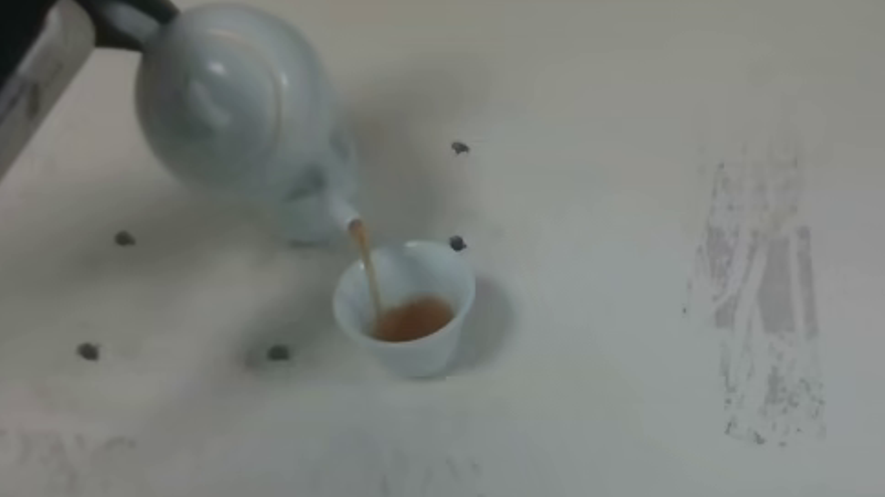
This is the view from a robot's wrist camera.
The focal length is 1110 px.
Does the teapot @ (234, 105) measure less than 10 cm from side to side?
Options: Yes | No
Yes
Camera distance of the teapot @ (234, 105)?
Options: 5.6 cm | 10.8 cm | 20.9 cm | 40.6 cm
40.6 cm
